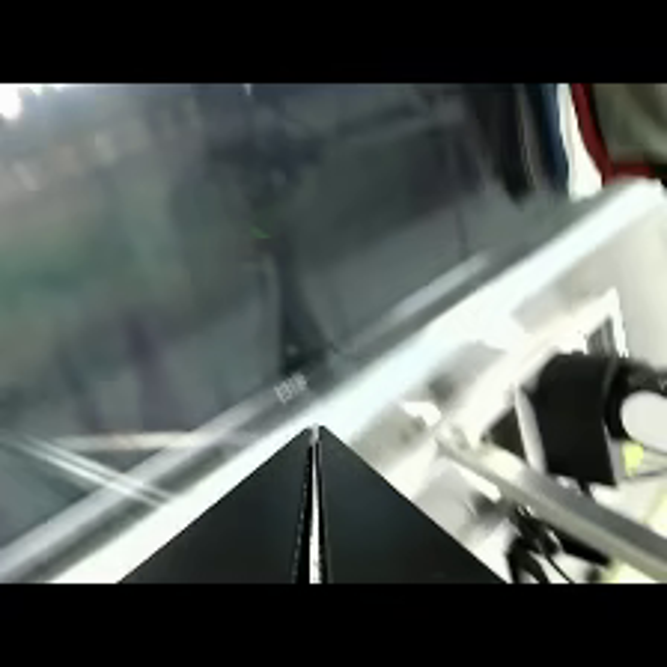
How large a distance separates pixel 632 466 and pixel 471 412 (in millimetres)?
200

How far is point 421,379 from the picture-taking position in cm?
62.4

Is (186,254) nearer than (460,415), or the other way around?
(186,254)

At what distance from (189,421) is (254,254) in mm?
124

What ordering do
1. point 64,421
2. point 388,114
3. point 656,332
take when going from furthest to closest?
point 656,332
point 388,114
point 64,421

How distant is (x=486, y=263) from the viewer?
701 mm

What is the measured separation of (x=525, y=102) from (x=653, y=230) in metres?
0.337

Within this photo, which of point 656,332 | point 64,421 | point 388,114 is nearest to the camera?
point 64,421

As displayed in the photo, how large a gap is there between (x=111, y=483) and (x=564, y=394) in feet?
1.493

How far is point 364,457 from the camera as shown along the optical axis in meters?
0.581

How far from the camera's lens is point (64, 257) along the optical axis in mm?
403

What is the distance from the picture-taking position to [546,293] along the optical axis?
2.495 ft

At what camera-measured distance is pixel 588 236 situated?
81.3 centimetres

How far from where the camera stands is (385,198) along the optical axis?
0.588m

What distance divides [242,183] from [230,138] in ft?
0.099

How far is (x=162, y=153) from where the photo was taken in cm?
44.3

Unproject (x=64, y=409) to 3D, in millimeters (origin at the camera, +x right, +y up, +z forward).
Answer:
(-140, -37, 407)

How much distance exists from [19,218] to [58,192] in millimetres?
28

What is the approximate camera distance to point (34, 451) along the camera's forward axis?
39.6 centimetres

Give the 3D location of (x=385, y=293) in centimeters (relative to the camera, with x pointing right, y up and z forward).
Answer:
(6.2, 4.3, 59.8)

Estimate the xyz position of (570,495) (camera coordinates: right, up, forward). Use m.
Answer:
(0.189, -0.110, 0.521)

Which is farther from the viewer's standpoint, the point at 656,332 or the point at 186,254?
the point at 656,332

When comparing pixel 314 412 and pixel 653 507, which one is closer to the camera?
pixel 314 412
